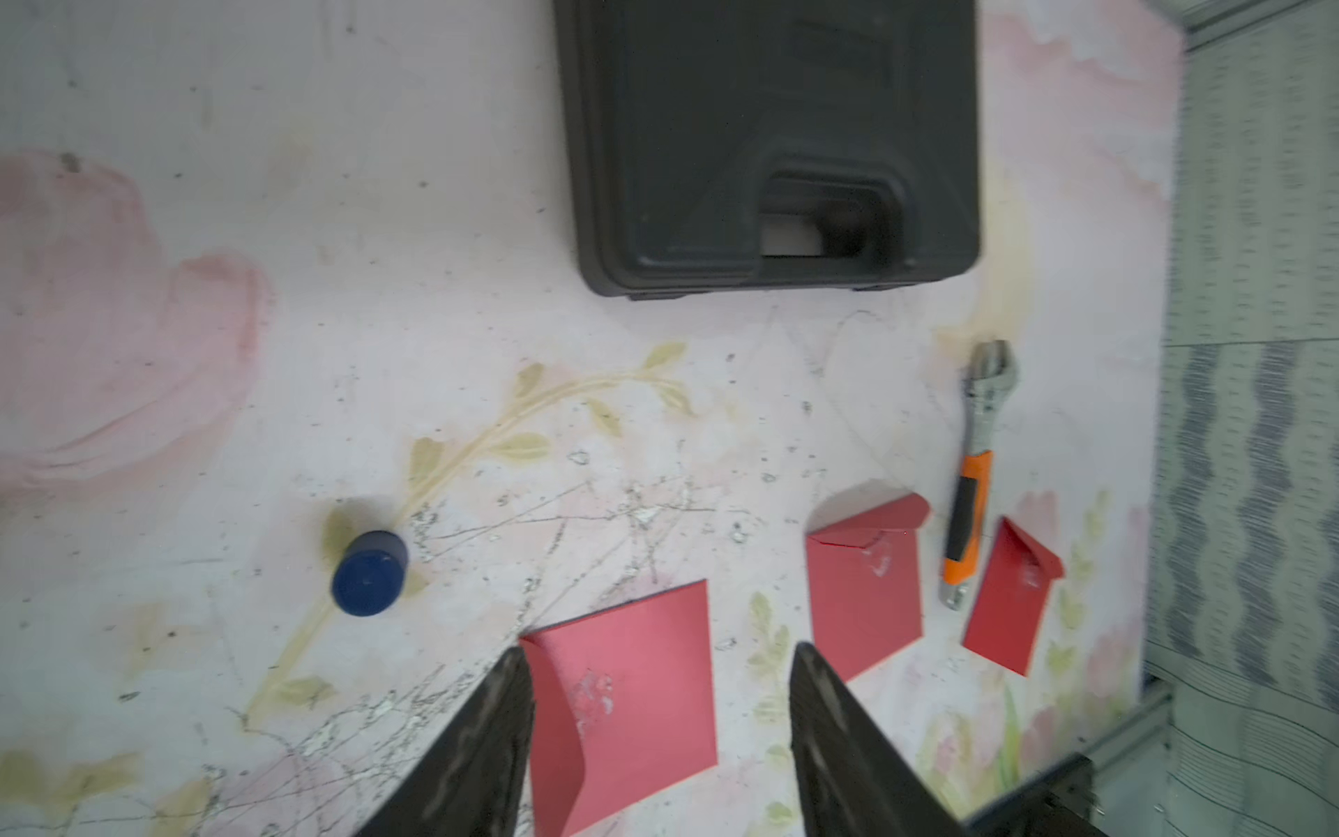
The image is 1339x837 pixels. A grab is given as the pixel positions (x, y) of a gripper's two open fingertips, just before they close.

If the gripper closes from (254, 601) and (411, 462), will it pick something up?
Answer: No

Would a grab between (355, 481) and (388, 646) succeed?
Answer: Yes

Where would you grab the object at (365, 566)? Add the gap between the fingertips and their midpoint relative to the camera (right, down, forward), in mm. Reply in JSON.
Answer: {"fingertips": [[309, 554], [432, 574]], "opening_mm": 46, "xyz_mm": [-121, 62, 198]}

